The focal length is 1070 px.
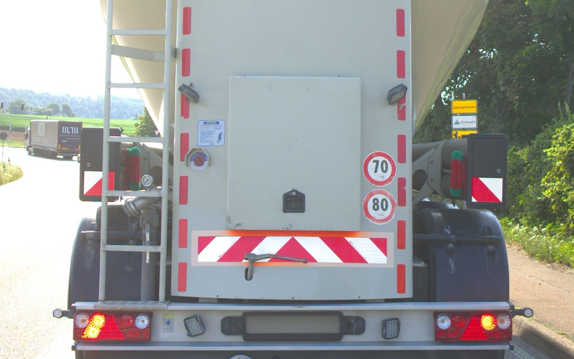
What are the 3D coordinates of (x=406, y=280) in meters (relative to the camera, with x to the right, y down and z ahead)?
(0.66, 0.55, 5.91)

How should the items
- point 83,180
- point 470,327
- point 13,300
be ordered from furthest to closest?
point 13,300 > point 83,180 > point 470,327

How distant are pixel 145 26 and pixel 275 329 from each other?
6.79 ft

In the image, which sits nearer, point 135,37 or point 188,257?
point 188,257

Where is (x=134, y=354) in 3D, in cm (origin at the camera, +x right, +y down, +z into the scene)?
(-83, 94, 584)

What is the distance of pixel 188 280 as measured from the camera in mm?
5886

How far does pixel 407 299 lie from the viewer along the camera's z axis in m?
5.90

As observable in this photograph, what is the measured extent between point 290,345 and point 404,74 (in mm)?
1633

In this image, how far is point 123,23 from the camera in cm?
660

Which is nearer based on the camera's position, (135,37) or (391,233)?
(391,233)

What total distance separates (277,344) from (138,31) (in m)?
2.14

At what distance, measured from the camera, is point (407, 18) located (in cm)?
612

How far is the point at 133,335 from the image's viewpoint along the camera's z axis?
19.2 feet

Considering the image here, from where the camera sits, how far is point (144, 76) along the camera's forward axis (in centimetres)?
719

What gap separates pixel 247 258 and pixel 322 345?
624 mm

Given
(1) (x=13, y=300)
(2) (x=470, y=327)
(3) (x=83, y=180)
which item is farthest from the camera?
(1) (x=13, y=300)

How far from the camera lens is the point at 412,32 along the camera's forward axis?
6087 mm

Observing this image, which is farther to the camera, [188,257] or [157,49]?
[157,49]

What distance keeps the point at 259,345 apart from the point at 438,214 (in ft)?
7.68

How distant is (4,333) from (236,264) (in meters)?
4.14

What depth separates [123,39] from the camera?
6727 millimetres

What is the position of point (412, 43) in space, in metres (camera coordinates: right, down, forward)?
(0.71, -0.77, 6.11)

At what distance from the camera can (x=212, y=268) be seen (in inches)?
231
